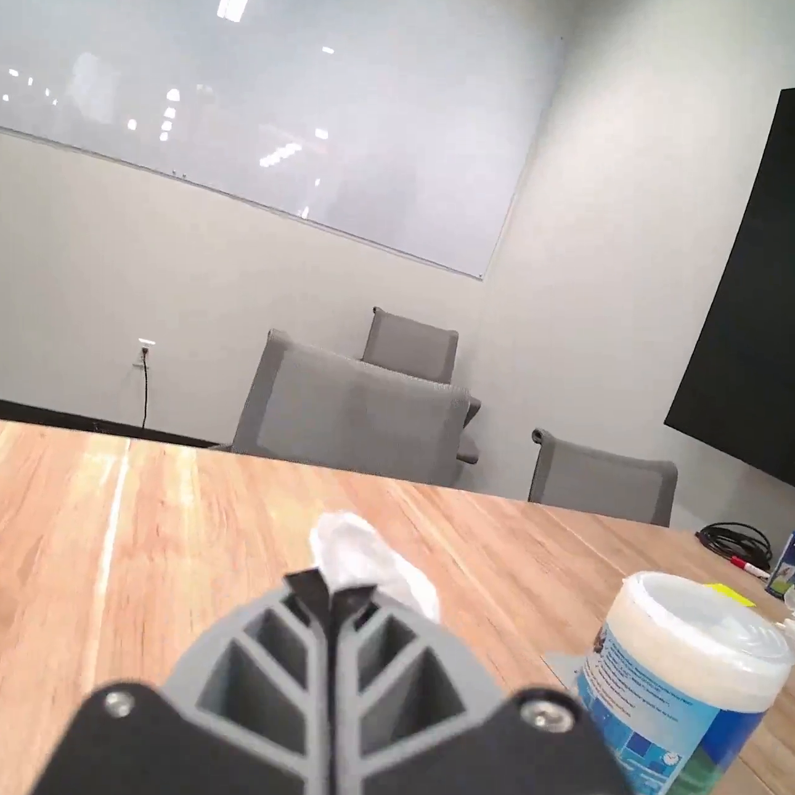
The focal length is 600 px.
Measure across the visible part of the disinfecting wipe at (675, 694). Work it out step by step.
Real size: about 9.8 cm
Edge pixels: (596, 640), (744, 741)
Size in the image = sqrt((744 - 596)^2 + (741 - 640)^2) = 179 px
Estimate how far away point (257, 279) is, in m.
2.681
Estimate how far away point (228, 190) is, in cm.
252.5
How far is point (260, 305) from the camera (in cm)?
272.0
